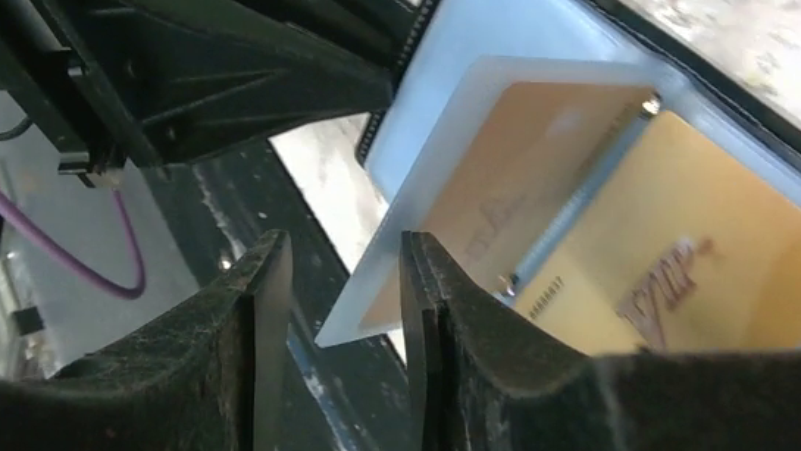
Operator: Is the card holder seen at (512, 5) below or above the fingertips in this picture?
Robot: above
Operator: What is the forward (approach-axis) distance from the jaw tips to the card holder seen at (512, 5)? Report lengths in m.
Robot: approx. 0.069 metres
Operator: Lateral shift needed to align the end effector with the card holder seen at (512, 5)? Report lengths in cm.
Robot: 4.6 centimetres to the right
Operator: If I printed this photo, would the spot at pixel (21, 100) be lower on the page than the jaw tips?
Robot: nope
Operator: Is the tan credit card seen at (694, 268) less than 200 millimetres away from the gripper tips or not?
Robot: yep
